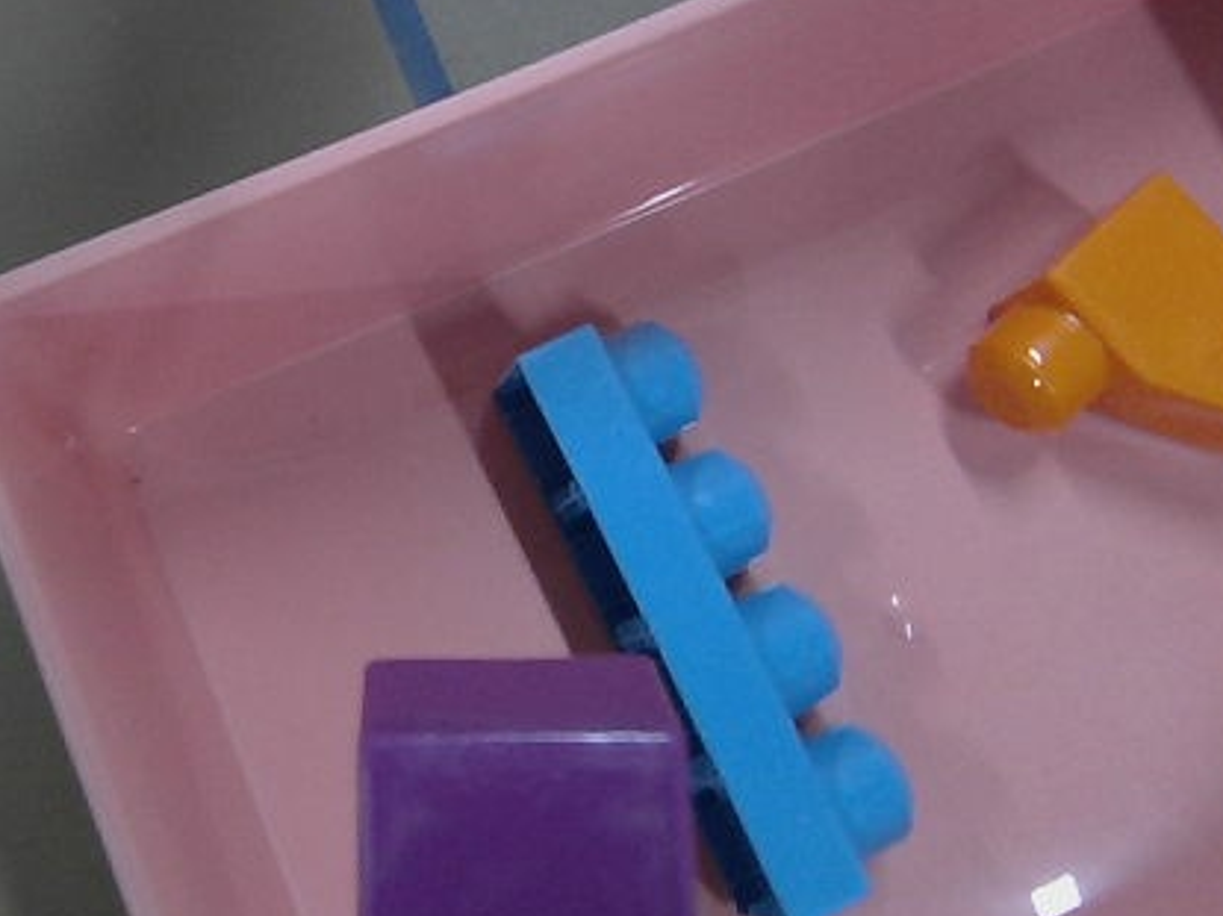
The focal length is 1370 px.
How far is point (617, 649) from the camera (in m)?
0.32
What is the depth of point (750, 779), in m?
0.28
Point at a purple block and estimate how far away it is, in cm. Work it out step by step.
Location: (523, 864)
Edges: (361, 876), (691, 876)
Size in pixels = 691 - 361 = 330 px
Real size ≈ 2.8 cm
Depth = focal length × real size / size in pixels = 1370 × 2.8 / 330 = 11.6 cm
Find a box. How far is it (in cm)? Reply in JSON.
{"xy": [69, 569], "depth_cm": 24.0}
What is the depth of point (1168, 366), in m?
0.30
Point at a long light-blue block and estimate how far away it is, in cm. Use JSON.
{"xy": [714, 625], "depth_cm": 28.7}
